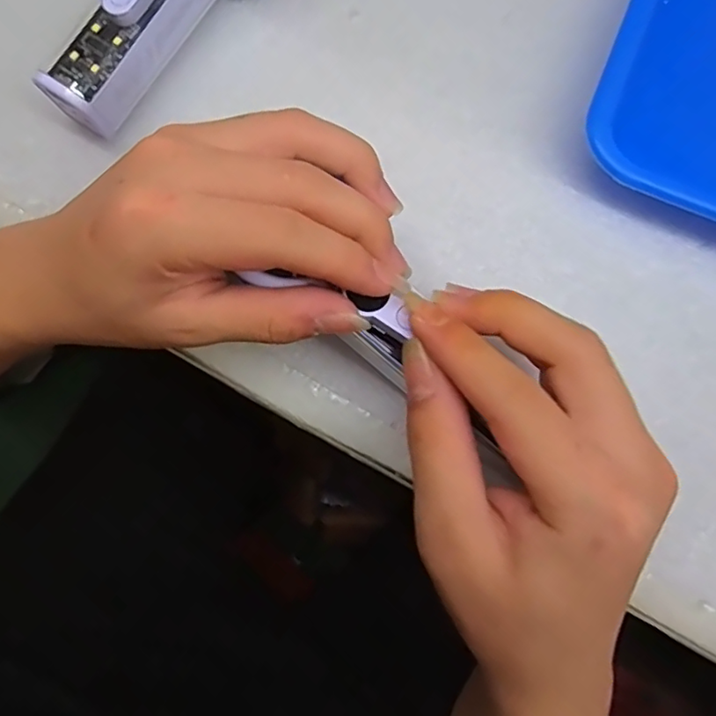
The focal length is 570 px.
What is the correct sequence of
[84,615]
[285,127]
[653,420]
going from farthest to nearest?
[84,615], [653,420], [285,127]

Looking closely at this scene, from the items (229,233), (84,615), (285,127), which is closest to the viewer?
(229,233)

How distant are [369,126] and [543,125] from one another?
0.089 metres

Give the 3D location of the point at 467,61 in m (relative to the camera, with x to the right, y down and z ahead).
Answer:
(0.058, -0.158, 0.283)

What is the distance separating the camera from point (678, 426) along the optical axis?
0.869 ft

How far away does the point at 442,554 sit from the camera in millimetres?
190

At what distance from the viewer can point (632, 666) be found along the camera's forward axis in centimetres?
74.3

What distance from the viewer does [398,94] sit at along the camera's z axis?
276 mm

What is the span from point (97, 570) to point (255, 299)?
0.342 meters

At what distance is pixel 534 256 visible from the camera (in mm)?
269

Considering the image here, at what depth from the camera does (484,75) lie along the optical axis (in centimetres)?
28.3

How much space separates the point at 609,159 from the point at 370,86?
0.120m

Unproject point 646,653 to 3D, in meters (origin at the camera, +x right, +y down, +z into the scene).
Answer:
(0.342, 0.344, 0.734)

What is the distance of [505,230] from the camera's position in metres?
0.270

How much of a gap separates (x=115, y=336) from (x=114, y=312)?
0.058 ft

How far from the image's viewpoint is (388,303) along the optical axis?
204mm

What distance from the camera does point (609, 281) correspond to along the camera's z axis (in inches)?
10.61

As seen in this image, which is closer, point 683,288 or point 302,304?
point 302,304

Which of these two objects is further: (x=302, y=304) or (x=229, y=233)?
(x=302, y=304)

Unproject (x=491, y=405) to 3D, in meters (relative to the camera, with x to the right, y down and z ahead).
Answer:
(0.041, 0.013, 0.181)

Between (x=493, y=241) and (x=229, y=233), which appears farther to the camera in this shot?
(x=493, y=241)

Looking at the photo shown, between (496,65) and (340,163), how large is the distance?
0.144 m

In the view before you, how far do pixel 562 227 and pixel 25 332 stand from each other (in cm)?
23.9
